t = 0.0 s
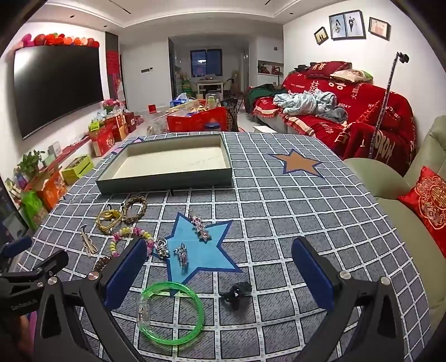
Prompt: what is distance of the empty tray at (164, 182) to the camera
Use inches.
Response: 12.4 in

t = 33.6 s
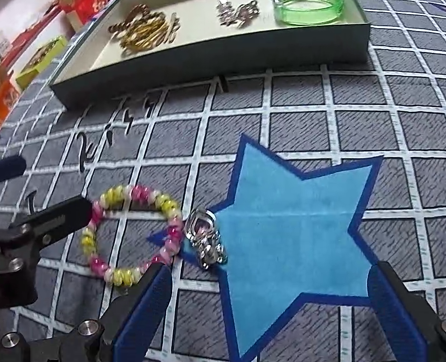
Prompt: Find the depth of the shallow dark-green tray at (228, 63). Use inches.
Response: 8.7 in

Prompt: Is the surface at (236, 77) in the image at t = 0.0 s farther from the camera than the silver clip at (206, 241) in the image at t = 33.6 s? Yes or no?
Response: yes

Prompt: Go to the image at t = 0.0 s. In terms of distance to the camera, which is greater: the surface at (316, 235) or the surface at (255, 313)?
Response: the surface at (316, 235)

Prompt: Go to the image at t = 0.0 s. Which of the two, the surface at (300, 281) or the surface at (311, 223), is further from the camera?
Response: the surface at (311, 223)

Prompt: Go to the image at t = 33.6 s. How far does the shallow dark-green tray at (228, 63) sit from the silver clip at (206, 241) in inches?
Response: 5.5 in

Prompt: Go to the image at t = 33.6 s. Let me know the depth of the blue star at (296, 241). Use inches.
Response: 5.7 in

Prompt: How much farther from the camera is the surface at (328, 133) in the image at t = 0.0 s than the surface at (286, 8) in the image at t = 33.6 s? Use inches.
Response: 28.3 in

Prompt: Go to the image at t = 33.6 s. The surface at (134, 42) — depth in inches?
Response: 11.3 in

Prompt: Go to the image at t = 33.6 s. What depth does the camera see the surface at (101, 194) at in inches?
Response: 7.3 in

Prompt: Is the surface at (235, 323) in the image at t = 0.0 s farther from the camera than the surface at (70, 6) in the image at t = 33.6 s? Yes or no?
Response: no

